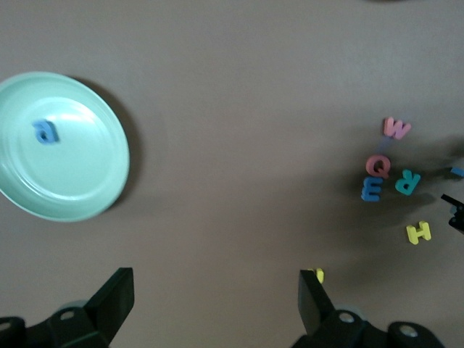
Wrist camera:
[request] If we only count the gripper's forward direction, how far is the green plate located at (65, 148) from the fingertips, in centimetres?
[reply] 23.5 cm
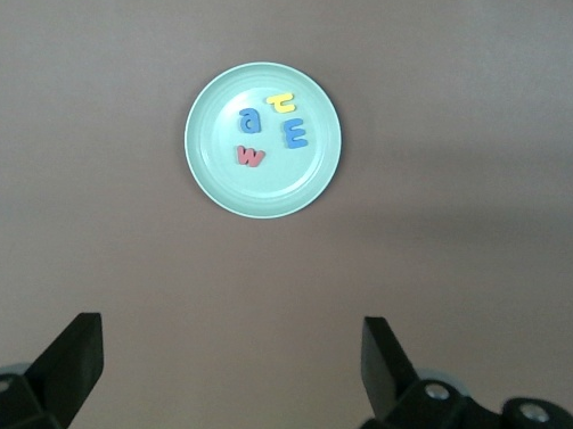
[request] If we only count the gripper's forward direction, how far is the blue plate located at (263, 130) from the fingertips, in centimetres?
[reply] 42.5 cm
